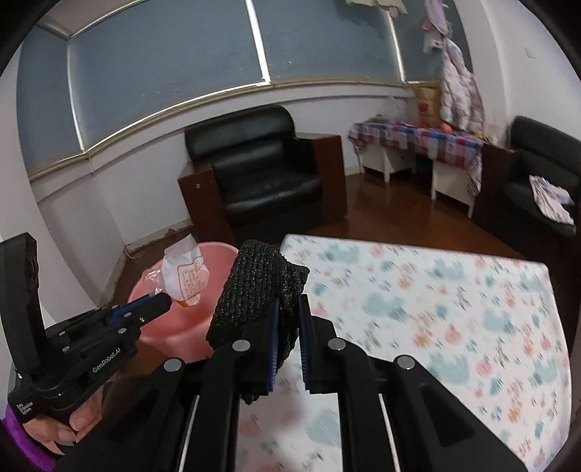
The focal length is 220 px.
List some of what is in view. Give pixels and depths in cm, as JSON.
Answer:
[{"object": "bear-and-flower cloth", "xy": [436, 308], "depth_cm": 24.0}, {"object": "bucket", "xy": [174, 327], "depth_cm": 40.0}, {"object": "bag", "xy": [185, 272], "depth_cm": 18.3}, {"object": "black knitted cloth", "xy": [254, 286], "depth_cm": 12.6}]

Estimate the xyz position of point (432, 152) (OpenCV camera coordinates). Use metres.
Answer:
(0.992, -0.656, 1.219)

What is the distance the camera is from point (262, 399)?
0.196 meters

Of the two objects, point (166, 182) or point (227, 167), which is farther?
point (166, 182)

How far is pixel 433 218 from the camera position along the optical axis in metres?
1.245

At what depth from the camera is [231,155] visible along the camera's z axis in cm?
138.6

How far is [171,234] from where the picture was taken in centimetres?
172.9

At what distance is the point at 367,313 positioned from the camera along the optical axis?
0.266 meters

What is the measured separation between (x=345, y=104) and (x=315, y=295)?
2.040 metres

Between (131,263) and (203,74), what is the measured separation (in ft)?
5.140

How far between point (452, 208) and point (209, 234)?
5.329 feet

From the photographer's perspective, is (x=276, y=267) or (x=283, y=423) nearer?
(x=276, y=267)

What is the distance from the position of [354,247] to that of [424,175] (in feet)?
6.772

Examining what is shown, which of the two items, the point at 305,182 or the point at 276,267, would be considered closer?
the point at 276,267

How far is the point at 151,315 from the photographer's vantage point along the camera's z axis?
0.511ft

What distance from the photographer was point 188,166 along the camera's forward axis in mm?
1233

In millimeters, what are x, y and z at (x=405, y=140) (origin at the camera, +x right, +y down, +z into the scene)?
(884, -808, 1400)

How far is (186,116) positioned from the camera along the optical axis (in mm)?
1315
